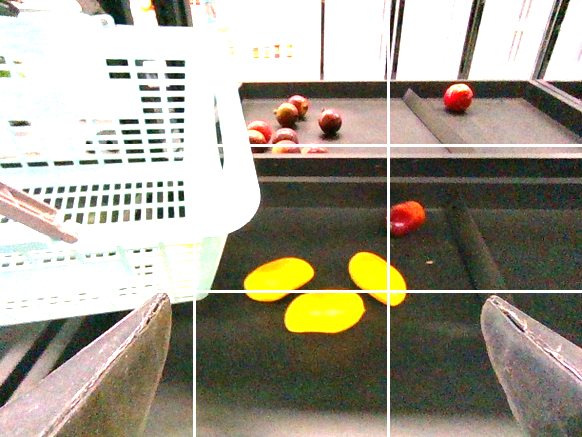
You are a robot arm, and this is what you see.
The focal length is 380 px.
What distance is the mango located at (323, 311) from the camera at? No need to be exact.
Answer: Maybe 54cm.
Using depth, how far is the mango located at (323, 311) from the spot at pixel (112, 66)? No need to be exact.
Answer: About 41cm.
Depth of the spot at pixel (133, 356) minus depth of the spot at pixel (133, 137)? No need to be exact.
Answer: About -42cm.
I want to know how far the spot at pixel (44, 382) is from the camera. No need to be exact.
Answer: 7cm, roughly.
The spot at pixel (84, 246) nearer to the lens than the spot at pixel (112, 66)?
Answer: yes
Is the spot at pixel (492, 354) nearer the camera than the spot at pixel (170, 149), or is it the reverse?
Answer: The spot at pixel (492, 354), I think.
